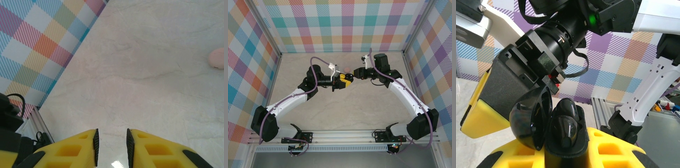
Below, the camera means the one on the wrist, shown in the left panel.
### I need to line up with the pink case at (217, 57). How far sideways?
Close to 0.238 m right.

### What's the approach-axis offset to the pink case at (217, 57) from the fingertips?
Around 0.235 m to go.

